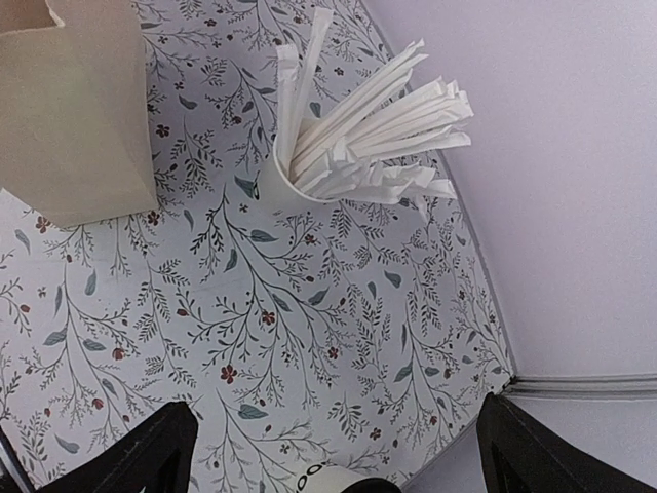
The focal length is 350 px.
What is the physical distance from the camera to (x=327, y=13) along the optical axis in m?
0.228

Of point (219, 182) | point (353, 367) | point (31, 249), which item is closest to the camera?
point (31, 249)

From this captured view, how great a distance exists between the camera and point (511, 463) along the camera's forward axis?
0.075m

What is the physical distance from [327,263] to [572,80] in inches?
16.94

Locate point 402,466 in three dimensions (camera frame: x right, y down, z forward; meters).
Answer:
(0.101, 0.308, 0.411)

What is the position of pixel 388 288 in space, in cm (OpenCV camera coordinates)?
(7.8, 5.9, 46.1)

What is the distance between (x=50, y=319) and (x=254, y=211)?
0.253 metres

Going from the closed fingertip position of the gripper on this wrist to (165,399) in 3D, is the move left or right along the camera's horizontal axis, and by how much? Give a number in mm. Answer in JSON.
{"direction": "left", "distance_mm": 165}

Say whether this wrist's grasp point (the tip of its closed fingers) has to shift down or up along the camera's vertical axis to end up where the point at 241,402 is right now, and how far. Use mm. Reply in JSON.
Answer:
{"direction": "down", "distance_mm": 114}

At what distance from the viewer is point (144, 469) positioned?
0.220ft

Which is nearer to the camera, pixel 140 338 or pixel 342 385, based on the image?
pixel 140 338

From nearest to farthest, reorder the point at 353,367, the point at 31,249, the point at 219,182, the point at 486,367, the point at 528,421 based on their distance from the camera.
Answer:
the point at 528,421 < the point at 31,249 < the point at 219,182 < the point at 353,367 < the point at 486,367

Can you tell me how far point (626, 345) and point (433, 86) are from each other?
505 mm

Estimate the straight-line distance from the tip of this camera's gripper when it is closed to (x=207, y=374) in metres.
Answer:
0.278

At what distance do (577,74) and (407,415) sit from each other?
53.4cm

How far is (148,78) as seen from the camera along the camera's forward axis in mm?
356

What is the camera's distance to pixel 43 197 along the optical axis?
216 mm

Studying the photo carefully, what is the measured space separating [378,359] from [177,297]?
25.6 cm

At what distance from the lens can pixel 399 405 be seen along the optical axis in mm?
431

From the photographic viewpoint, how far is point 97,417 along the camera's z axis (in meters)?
0.260

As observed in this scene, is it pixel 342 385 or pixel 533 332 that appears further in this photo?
pixel 533 332

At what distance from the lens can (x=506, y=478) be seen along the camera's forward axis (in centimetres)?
7.6

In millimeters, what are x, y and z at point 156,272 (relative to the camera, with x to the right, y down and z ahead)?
(-176, 29, 325)

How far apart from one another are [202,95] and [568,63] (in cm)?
49.9

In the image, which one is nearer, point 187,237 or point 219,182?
point 187,237

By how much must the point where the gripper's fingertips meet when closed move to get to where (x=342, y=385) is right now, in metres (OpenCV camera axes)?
(0.013, 0.117, 0.304)

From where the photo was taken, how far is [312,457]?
0.357 meters
